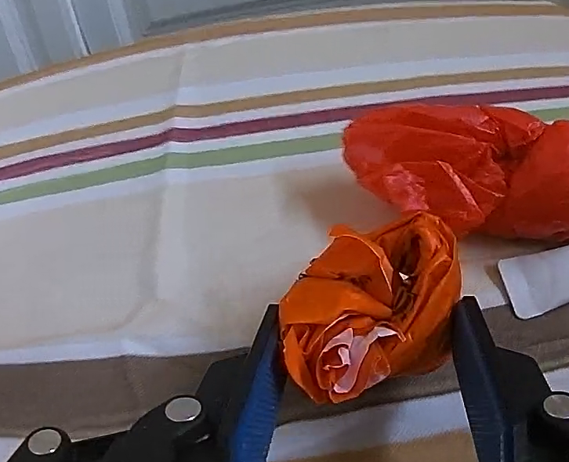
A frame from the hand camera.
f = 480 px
> In terms of depth, which comes first from the camera: the spot at [279, 19] or the crumpled orange plastic bag located at [364, 276]?
The crumpled orange plastic bag located at [364, 276].
> Can you see whether the red plastic bag located at [489, 174] or the spot at [240, 13] is farther from the camera?
The spot at [240, 13].
> Which is farther away in this picture, the spot at [403, 164] or the spot at [75, 158]?
The spot at [75, 158].
> How far away from the viewer does the striped tablecloth located at [49, 221] sit?
Approximately 20.4 cm.
